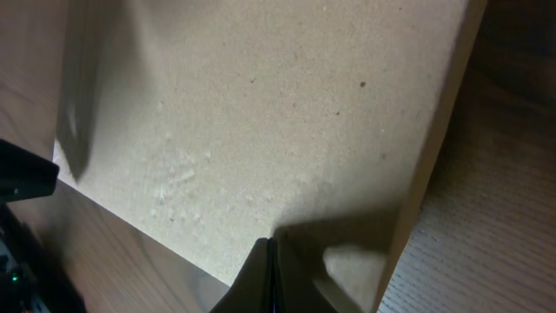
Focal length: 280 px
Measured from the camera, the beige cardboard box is 11.0 cm away.
